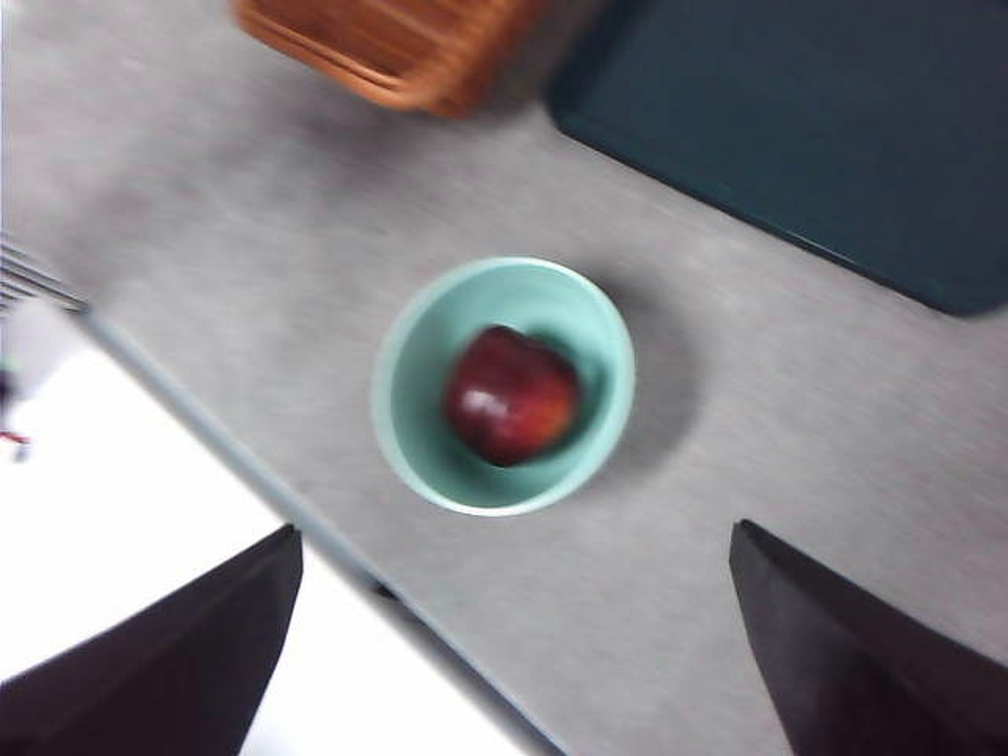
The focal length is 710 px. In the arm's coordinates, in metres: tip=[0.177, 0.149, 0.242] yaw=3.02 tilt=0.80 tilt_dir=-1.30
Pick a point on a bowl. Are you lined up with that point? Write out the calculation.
Bowl: at (413, 427)
Where the gripper would land if it went straight down: (697, 607)
Error right in the image ≈ -0.116 m
Error up in the image ≈ 0.077 m
Image right, in the arm's axes = (cos(yaw), sin(yaw)) = (cos(3.02), sin(3.02)) = (-0.993, 0.121)
Image up, in the arm's axes = (-sin(yaw), cos(yaw)) = (-0.121, -0.993)
Move = error right × image right + error up × image up = -0.116 × (-0.993, 0.121) + 0.077 × (-0.121, -0.993) = (0.106, -0.090) m
Target = tip + move = (0.177, 0.149) + (0.106, -0.090) = (0.283, 0.059) m
Length of the move = √(0.106² + (-0.090)²) = 0.139 m
Lined up (within 0.02 m)? 0.139 ≥ 0.02, so no
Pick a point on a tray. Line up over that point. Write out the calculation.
Tray: at (819, 142)
Where the gripper would land if it went straight down: (697, 607)
Error right in the image ≈ 0.077 m
Error up in the image ≈ 0.217 m
Image right, in the arm's axes = (cos(yaw), sin(yaw)) = (cos(3.02), sin(3.02)) = (-0.993, 0.121)
Image up, in the arm's axes = (-sin(yaw), cos(yaw)) = (-0.121, -0.993)
Move = error right × image right + error up × image up = 0.077 × (-0.993, 0.121) + 0.217 × (-0.121, -0.993) = (-0.103, -0.206) m
Target = tip + move = (0.177, 0.149) + (-0.103, -0.206) = (0.074, -0.057) m
Length of the move = √((-0.103)² + (-0.206)²) = 0.230 m
Lined up before the move (within 0.02 m)? 0.230 ≥ 0.02, so no
